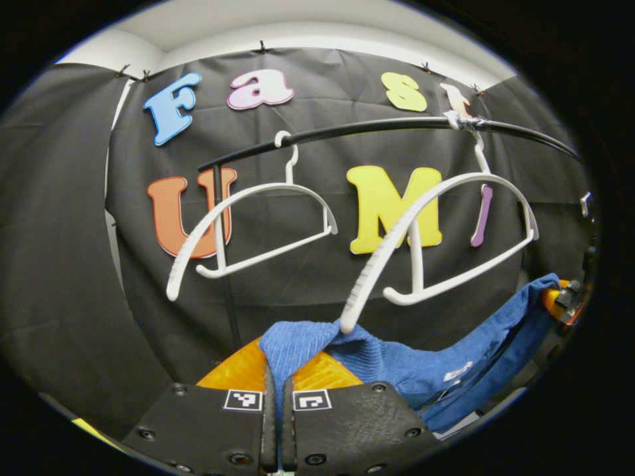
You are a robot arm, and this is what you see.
point (163, 169) vs the black rail @ (374, 127) nearer ... the black rail @ (374, 127)
point (130, 374) vs point (288, 166) nearer ... point (288, 166)
point (241, 205) observed depth ... 51.9 centimetres
sensor-to-point (121, 236) distance ... 45.2 centimetres
line length the black rail @ (374, 127) to point (121, 236) ... 73.4 centimetres
viewer distance to point (170, 378) ... 50.7 centimetres
